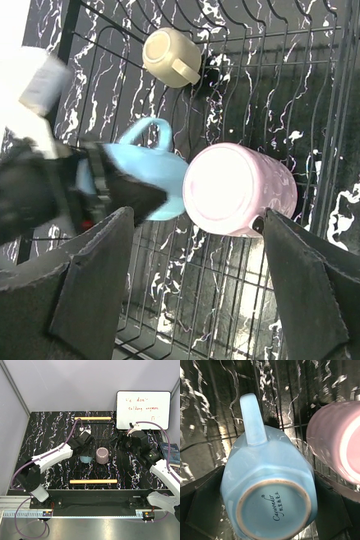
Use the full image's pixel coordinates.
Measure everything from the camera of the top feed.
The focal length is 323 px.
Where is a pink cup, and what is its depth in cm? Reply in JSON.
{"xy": [238, 189], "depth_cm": 27.7}
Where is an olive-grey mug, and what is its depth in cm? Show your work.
Location: (170, 57)
Edge pixels: (147, 38), (198, 79)
Apparent size = sqrt((198 - 147)^2 + (79 - 38)^2) = 65 px
True size ≈ 8.2 cm
Distance from the camera = focal length * true size / apparent size = 323 * 8.2 / 65 = 40.7 cm
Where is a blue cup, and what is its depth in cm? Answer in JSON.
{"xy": [143, 163], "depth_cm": 30.1}
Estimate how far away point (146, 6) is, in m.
0.522
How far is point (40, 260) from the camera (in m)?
0.087
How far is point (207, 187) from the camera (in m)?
0.294
